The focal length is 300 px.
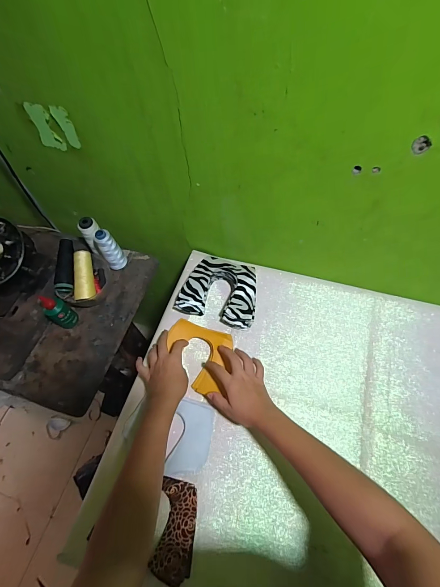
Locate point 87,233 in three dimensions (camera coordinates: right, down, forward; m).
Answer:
(-0.294, -0.133, 0.659)

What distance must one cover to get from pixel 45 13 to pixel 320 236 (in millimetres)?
524

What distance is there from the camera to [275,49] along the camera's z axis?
33.4 cm

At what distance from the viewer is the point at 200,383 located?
578mm

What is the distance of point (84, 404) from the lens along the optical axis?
1.962ft

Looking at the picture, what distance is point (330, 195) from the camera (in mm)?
479

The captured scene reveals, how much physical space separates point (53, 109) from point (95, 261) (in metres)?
0.307

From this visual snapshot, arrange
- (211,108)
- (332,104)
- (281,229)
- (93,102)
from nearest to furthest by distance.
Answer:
(332,104) < (211,108) < (93,102) < (281,229)

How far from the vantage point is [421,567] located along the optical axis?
0.841ft

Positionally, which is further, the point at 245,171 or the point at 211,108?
the point at 245,171

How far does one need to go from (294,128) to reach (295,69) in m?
0.071

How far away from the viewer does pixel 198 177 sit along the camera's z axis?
0.537 meters

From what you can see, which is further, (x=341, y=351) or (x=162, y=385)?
(x=341, y=351)

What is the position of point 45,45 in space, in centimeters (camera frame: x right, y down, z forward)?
(-25.4, -36.0, 43.1)

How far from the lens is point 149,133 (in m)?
0.485

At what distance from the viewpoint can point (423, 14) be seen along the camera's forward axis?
27.0cm

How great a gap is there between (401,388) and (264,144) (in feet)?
1.633

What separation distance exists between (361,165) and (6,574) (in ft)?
5.495

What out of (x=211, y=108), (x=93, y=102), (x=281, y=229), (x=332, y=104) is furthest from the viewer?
(x=281, y=229)

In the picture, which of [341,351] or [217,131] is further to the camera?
[341,351]

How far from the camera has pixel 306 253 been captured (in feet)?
2.014

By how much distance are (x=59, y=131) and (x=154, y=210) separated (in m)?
0.222

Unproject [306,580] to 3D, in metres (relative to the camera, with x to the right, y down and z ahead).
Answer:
(0.129, 0.432, 0.446)
